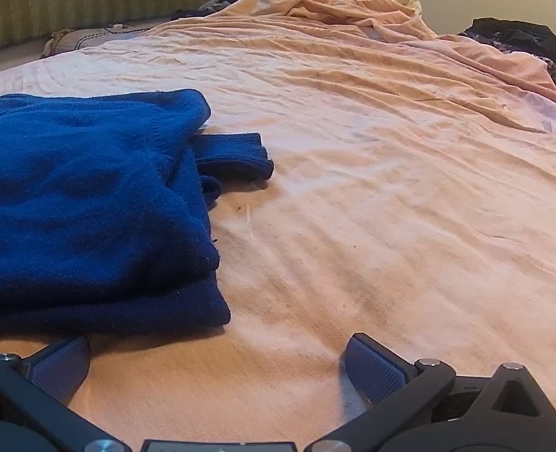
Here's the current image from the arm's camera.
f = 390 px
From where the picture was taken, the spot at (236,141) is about 26 cm away.
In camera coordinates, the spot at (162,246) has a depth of 14 cm.
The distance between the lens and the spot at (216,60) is 55 cm.
